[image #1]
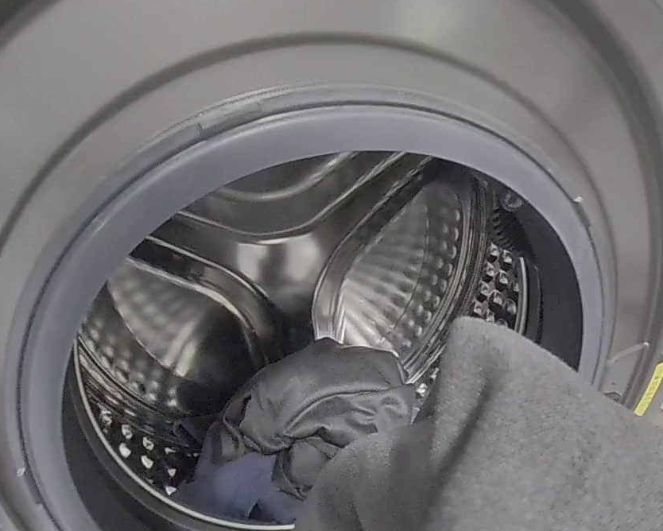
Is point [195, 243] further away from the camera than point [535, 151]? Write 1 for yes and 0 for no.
1
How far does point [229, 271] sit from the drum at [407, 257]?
About 0.213 metres.
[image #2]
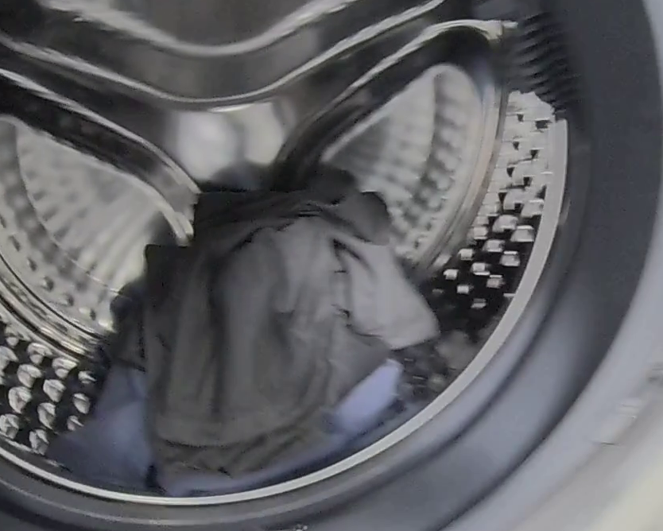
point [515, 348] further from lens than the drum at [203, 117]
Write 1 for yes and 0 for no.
0
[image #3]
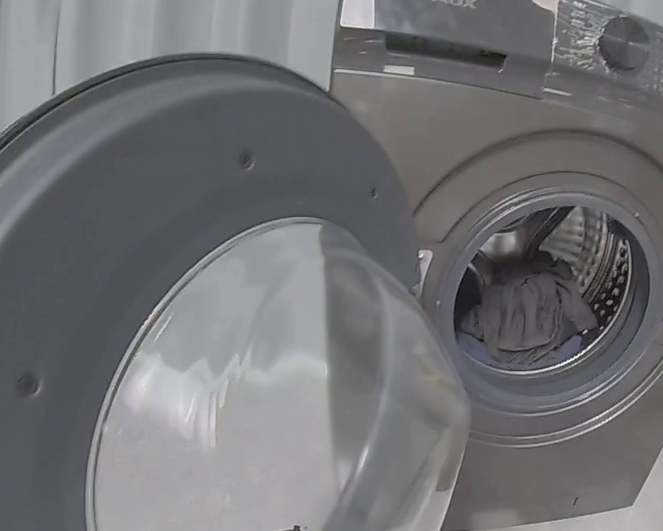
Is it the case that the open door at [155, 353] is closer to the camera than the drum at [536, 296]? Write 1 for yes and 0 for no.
1
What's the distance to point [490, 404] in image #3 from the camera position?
About 0.524 metres.
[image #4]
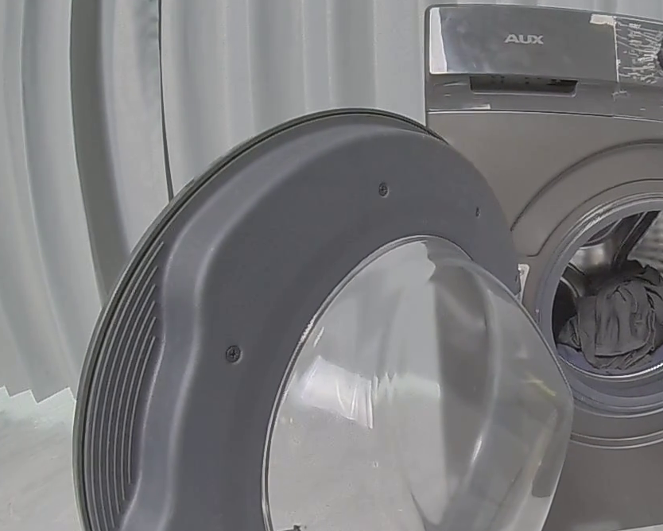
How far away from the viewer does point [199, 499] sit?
About 0.176 metres.
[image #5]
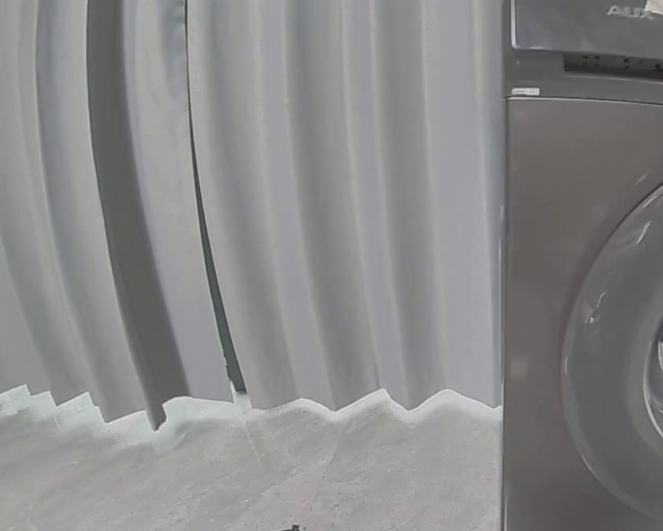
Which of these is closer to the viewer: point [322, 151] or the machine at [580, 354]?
The machine at [580, 354].
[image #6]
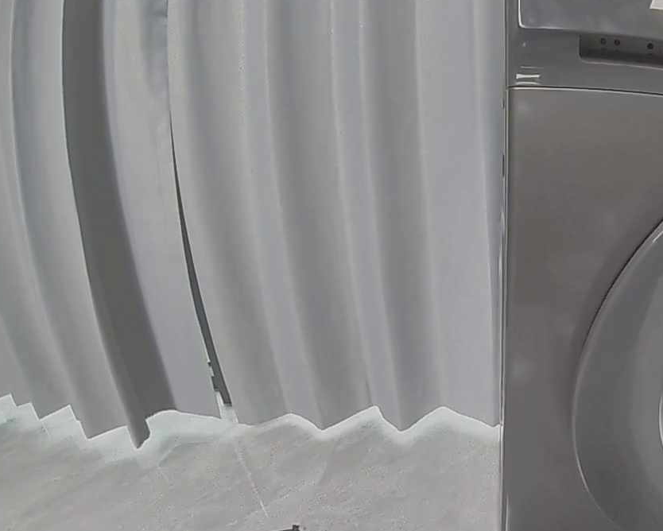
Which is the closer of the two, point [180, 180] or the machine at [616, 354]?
The machine at [616, 354].
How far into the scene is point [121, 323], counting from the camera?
About 1.039 metres.
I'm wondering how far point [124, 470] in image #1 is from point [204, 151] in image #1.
About 0.213 metres.
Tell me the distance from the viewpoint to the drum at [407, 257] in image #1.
About 0.517 metres.
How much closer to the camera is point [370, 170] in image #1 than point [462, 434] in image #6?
0.485 metres.
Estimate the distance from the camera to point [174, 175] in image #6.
About 0.983 metres.
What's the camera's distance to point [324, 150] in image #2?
About 0.352 metres.
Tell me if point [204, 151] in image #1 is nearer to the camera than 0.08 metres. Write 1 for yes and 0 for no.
0
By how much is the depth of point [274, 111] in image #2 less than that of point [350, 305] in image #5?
0.753 metres.
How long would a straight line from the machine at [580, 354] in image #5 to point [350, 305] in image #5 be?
About 0.766 metres.
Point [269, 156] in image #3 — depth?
About 0.216 metres.
